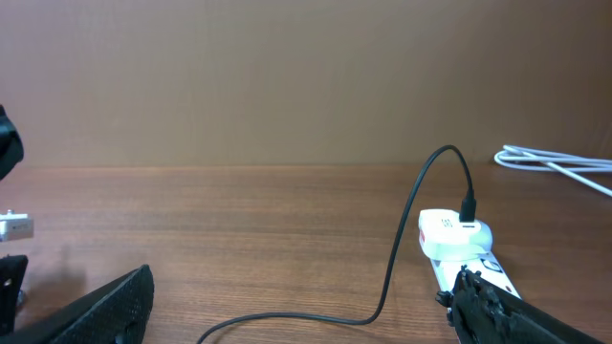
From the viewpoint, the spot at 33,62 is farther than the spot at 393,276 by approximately 26 centimeters.
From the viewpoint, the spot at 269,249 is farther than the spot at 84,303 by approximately 33 centimeters.
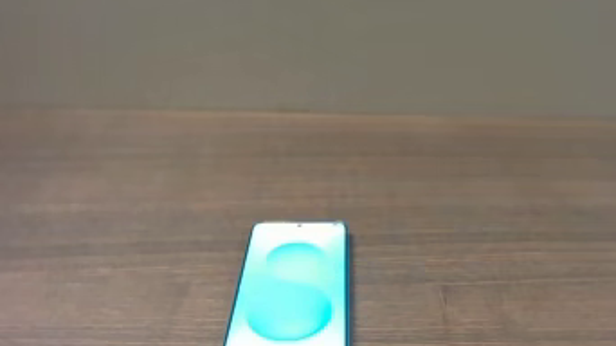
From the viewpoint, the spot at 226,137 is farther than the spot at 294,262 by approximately 18 centimeters.
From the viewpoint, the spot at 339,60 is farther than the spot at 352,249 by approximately 19 centimeters.
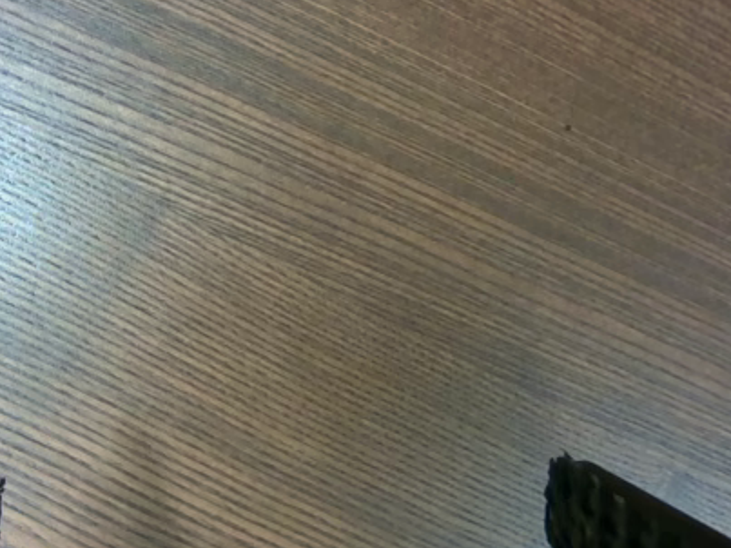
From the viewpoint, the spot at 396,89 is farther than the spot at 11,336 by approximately 3 centimeters.
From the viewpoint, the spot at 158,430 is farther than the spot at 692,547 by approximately 7 centimeters.
